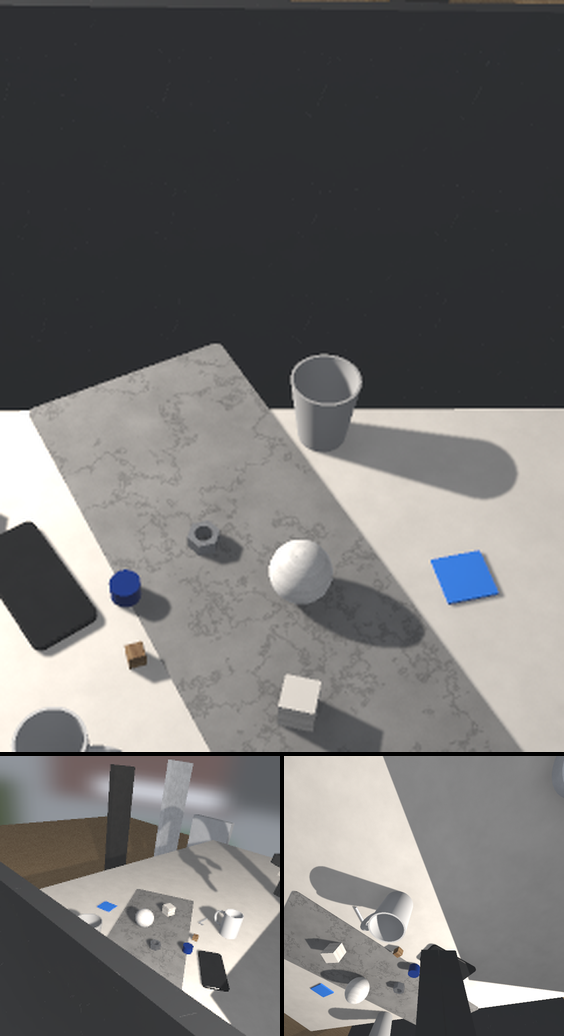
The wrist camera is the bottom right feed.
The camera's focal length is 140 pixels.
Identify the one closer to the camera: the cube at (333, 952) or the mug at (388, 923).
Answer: mug
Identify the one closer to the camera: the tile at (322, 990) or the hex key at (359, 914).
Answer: hex key
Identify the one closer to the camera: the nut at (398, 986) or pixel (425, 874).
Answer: pixel (425, 874)
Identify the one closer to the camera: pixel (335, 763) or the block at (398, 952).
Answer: pixel (335, 763)
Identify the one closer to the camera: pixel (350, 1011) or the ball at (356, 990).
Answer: ball at (356, 990)
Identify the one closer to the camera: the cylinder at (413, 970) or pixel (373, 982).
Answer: cylinder at (413, 970)
